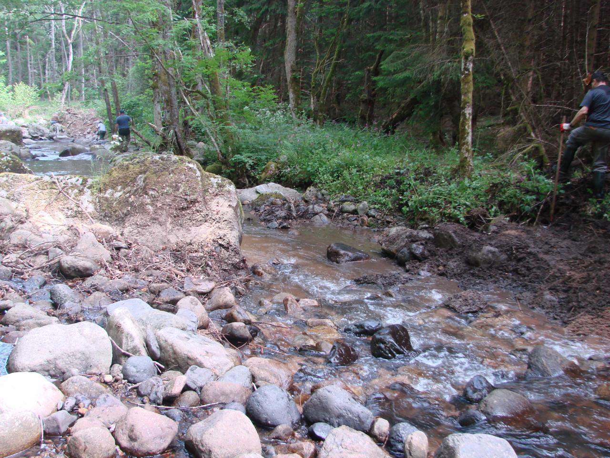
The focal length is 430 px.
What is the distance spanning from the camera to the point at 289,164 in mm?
13172

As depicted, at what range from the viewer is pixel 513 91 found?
39.4 ft

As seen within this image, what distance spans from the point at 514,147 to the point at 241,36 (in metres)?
19.1

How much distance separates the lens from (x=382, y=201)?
1042 centimetres

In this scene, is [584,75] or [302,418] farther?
[584,75]

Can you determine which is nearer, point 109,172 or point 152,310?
point 152,310

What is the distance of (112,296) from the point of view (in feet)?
15.8

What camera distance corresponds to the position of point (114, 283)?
495cm

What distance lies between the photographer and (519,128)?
11.0m

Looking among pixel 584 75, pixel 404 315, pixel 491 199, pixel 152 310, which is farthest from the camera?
pixel 584 75

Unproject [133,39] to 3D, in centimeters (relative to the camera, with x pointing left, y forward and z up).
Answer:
(490, 1225, 542)

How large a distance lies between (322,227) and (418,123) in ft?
26.6

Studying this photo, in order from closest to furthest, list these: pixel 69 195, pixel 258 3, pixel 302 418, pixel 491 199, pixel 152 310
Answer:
pixel 302 418 < pixel 152 310 < pixel 69 195 < pixel 491 199 < pixel 258 3

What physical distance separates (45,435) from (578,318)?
5505mm

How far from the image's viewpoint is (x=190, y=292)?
5.22 metres

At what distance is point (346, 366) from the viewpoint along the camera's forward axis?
4.16 metres

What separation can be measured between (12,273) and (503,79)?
12999mm

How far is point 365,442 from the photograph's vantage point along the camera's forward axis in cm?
285

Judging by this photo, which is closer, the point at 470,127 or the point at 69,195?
the point at 69,195

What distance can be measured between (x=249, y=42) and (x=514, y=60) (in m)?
16.0

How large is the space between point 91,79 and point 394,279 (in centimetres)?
1753

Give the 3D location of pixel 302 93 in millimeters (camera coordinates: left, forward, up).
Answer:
(121, 24125, 7644)

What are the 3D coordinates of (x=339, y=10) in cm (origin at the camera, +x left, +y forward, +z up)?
(-145, 1820, 929)
